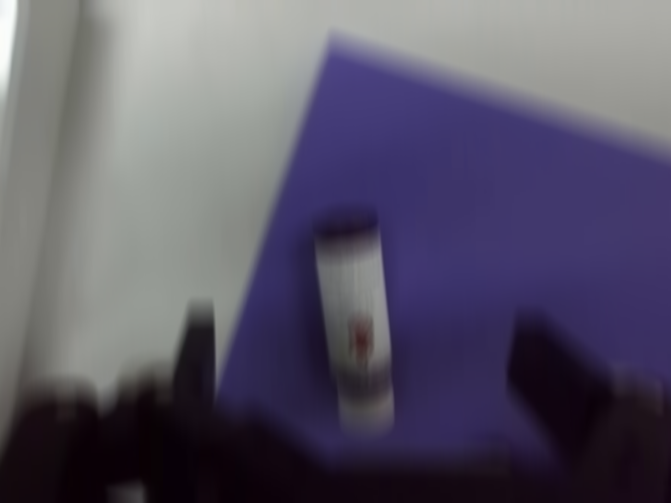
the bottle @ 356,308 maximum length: 8.1 cm
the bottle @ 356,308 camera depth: 19.6 cm
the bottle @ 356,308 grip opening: 2.4 cm
